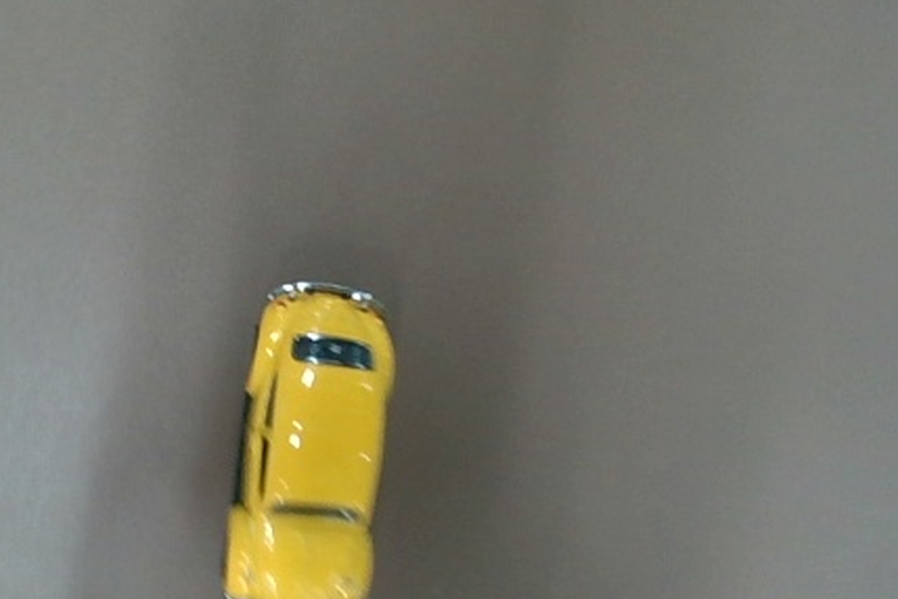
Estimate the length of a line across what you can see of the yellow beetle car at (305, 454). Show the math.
Real size ≈ 4.3 cm
Opposite edges: (241, 448), (382, 463)
Size in pixels = sqrt((382 - 241)^2 + (463 - 448)^2) = 142 px
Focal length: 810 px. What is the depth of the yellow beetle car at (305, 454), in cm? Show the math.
Depth = focal length * real size / size in pixels = 810 * 4.3 / 142 = 24.5 cm
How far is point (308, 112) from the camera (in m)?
0.279
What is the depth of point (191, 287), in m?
0.272
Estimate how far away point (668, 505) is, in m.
0.313
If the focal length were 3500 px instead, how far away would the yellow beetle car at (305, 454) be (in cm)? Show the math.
Depth = focal length * real size / size in pixels = 3500 * 4.3 / 142 = 106.0 cm
